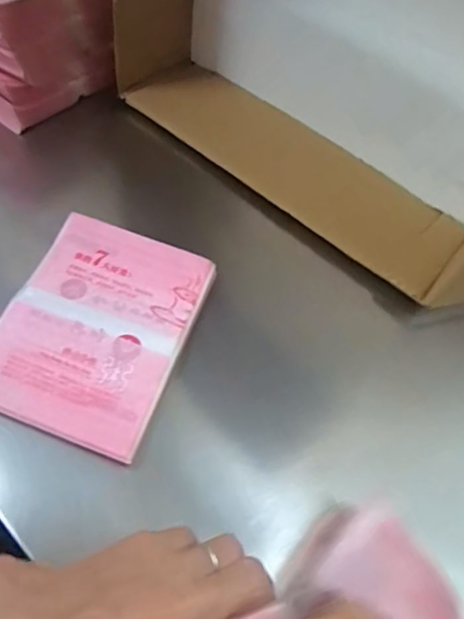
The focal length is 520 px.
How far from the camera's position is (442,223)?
18.38 inches

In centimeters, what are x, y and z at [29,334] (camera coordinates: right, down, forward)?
(-14.0, 1.7, 35.6)

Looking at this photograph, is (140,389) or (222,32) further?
(222,32)

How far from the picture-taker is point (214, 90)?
1.654ft

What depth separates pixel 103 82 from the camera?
1.751 feet

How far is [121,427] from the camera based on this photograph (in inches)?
13.26

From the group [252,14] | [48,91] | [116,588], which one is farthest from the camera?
[252,14]

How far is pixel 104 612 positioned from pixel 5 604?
4.3 cm

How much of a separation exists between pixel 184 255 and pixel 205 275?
0.079 ft

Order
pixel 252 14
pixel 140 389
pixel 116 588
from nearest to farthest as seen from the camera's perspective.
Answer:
pixel 116 588
pixel 140 389
pixel 252 14

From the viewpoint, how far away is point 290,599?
278mm

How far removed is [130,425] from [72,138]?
327 mm

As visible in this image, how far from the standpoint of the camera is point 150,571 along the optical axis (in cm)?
26.2

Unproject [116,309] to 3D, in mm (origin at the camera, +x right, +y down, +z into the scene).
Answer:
(-85, -1, 382)

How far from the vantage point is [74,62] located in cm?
48.6

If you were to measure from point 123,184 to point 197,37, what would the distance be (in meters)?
0.183

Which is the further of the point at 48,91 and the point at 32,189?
the point at 32,189

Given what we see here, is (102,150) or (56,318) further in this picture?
(102,150)

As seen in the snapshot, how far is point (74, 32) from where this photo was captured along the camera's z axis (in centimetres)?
46.5

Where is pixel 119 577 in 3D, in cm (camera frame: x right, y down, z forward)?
(-5.4, 12.6, 25.9)

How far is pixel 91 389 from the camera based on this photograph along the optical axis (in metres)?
0.350

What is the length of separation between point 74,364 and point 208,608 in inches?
6.67
